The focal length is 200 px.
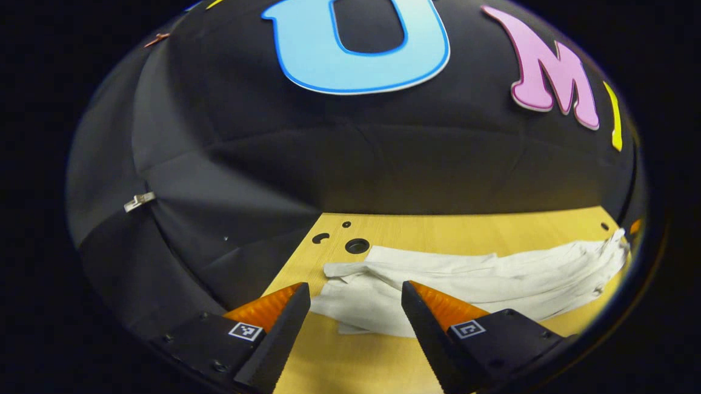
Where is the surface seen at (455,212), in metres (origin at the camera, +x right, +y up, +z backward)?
(0.263, -0.043, -0.432)

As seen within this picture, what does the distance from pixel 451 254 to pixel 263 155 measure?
0.481m

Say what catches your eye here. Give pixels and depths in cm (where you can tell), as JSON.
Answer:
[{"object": "white trousers", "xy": [469, 276], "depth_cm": 26.4}, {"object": "wooden table", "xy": [354, 364]}]

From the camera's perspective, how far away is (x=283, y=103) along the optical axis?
1.013 feet

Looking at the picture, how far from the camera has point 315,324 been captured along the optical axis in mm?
236

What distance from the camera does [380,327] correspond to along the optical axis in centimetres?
21.3

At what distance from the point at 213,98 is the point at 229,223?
382 millimetres

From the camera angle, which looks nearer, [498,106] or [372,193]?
[498,106]

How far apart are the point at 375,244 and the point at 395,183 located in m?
0.159

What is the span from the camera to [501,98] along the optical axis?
0.694ft

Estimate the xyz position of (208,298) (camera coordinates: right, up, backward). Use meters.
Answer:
(-0.435, -0.346, -0.389)

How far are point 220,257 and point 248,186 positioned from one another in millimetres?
271

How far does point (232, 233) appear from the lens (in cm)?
49.1

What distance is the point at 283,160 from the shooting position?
1.357 ft

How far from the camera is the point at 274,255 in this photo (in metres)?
0.569

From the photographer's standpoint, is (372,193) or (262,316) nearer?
(262,316)

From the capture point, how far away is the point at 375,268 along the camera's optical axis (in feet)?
0.897

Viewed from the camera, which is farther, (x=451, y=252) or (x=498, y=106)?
(x=451, y=252)
